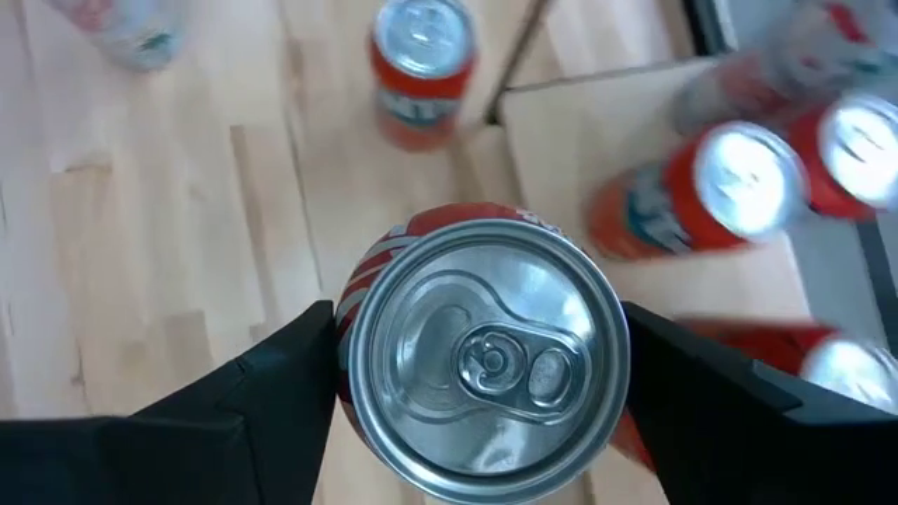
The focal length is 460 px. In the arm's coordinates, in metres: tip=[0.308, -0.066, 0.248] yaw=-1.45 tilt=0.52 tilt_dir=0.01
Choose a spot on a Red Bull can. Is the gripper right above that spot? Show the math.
Red Bull can: pixel (828, 49)
Where the gripper would land: (490, 326)
Gap right in the image: about 0.185 m
Gap up in the image: about 0.135 m
Image right, in the arm's axes = (cos(yaw), sin(yaw)) = (cos(-1.45), sin(-1.45)) = (0.121, -0.993)
Image up, in the arm's axes = (-sin(yaw), cos(yaw)) = (0.993, 0.121)
Move = gap right * image right + gap up * image up = 0.185 * (0.121, -0.993) + 0.135 * (0.993, 0.121) = (0.156, -0.167) m
New position = tip + move = (0.308, -0.066) + (0.156, -0.167) = (0.464, -0.233) m
Distance to move = sqrt(0.156^2 + (-0.167)^2) = 0.229 m
Lined up (within 0.02 m)? 0.229 >= 0.02, so no
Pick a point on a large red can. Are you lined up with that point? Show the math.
Large red can: pixel (423, 44)
Where the gripper would land: (490, 326)
Gap right in the image: about -0.017 m
Gap up in the image: about 0.153 m
Image right, in the arm's axes = (cos(yaw), sin(yaw)) = (cos(-1.45), sin(-1.45)) = (0.121, -0.993)
Image up, in the arm's axes = (-sin(yaw), cos(yaw)) = (0.993, 0.121)
Move = gap right * image right + gap up * image up = -0.017 * (0.121, -0.993) + 0.153 * (0.993, 0.121) = (0.150, 0.035) m
New position = tip + move = (0.308, -0.066) + (0.150, 0.035) = (0.458, -0.031) m
Distance to move = sqrt(0.150^2 + 0.035^2) = 0.154 m
Lined up (within 0.02 m)? 0.154 >= 0.02, so no
